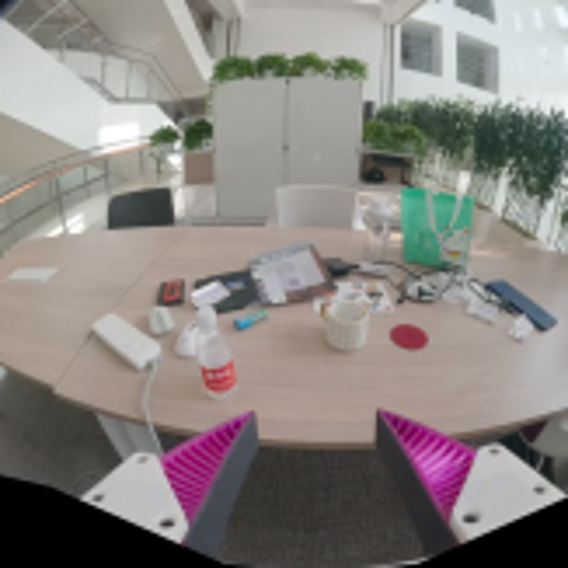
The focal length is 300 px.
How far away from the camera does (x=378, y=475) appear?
0.998 metres

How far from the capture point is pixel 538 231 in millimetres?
2350

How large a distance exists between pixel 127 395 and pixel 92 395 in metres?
0.086

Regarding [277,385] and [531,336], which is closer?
[277,385]

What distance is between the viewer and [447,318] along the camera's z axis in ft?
2.282

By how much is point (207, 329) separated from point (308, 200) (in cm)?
105.6

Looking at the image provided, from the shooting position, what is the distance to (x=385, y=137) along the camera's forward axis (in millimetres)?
2900

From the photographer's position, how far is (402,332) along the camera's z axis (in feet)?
2.156

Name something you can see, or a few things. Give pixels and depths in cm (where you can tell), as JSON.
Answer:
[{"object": "white cabinet", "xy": [284, 148], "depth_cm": 290.8}, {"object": "long pale desk", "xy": [54, 322]}, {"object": "open laptop", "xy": [284, 273], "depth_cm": 86.0}]

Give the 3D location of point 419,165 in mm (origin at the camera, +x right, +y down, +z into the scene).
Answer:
(1649, -1512, 3332)

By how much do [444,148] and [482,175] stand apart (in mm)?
1015

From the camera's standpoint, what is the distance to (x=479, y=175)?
3.179 m

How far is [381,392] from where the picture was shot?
0.510m

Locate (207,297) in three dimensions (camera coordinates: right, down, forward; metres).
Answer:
(-0.195, 0.034, 0.754)

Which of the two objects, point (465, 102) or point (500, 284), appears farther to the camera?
point (465, 102)

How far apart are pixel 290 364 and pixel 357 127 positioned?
9.490 ft

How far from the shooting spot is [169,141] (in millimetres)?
2927

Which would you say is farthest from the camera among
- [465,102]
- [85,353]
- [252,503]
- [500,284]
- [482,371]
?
[465,102]
